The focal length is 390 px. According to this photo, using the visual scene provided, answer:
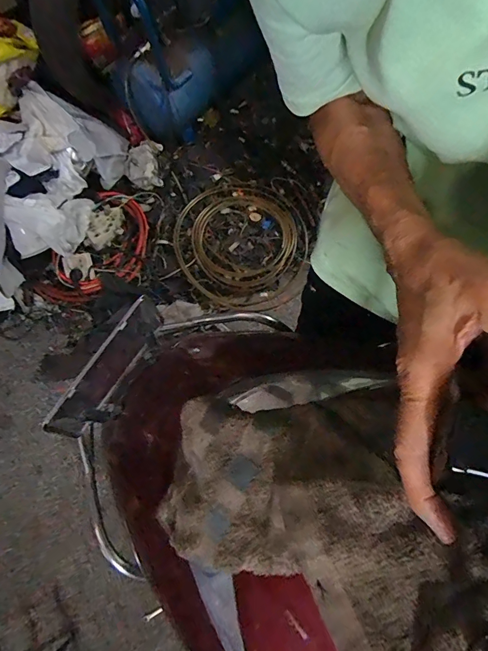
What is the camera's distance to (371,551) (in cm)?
24.0

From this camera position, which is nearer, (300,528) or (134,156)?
(300,528)

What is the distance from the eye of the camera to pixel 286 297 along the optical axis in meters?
1.276

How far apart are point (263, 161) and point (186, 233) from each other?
404 millimetres

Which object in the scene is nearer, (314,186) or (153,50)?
(153,50)

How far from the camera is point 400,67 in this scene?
18.9cm

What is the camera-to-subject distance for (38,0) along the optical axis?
1.069m

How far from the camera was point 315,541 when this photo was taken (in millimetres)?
251

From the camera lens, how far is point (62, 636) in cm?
96.7

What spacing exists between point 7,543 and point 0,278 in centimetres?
72.8

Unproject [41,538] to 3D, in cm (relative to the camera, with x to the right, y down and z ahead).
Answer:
(-55.2, 57.9, 105.4)

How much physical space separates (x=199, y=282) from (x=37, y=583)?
936 mm

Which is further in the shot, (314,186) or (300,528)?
(314,186)

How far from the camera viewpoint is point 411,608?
0.796 feet

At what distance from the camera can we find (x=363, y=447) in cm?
29.0

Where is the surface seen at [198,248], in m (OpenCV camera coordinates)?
(-0.149, -0.250, 1.266)

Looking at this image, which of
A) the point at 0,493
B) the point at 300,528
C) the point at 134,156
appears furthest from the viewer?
the point at 134,156

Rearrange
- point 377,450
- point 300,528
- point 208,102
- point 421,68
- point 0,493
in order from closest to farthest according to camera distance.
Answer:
point 421,68
point 300,528
point 377,450
point 0,493
point 208,102

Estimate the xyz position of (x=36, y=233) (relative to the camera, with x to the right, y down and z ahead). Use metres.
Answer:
(-0.596, -0.265, 1.115)

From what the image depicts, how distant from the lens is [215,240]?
50.43 inches

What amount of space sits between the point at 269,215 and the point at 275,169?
0.174 m

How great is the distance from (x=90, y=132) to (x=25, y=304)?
0.592 meters

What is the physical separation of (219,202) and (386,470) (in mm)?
1188
